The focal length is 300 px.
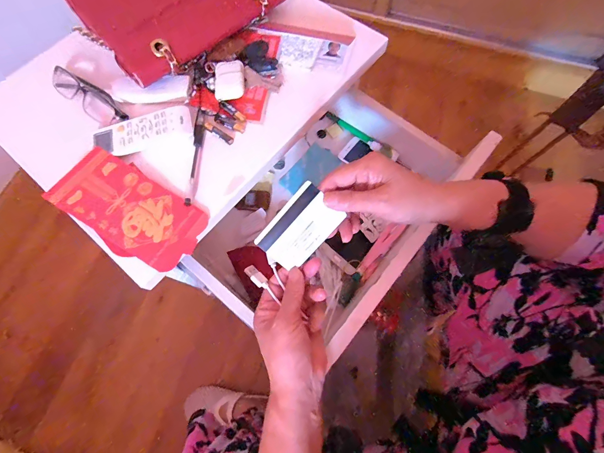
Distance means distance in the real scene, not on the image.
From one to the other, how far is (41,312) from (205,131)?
34.85 inches

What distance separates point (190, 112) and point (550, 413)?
0.516 metres

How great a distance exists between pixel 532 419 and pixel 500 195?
0.747 ft

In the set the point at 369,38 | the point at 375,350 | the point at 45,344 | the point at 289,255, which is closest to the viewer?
the point at 289,255

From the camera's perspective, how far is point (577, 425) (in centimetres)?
25.9

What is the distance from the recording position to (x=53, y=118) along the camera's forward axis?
437mm

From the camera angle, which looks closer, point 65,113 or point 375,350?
point 65,113

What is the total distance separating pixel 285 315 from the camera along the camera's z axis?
0.954ft

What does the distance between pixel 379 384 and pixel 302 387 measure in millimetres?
419

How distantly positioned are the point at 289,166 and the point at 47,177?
0.354 meters

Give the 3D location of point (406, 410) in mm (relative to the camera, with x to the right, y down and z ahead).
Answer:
(195, 343, 552)

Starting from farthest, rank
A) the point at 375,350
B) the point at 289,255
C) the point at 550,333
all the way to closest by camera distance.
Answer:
the point at 375,350
the point at 550,333
the point at 289,255

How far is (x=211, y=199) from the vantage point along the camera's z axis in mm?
360

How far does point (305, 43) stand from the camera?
42.6cm

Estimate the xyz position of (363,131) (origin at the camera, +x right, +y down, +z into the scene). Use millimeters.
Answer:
(115, -176, 551)

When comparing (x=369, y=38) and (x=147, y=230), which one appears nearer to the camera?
(x=147, y=230)

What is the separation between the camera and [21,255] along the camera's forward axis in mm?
850

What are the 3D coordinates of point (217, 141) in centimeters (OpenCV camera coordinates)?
(-10.9, -11.0, 38.2)

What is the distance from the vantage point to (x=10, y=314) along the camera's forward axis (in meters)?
0.820

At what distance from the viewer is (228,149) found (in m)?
0.382

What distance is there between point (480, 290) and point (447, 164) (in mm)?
198

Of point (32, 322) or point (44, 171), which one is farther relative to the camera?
point (32, 322)

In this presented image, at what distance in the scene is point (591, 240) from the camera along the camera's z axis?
0.291m
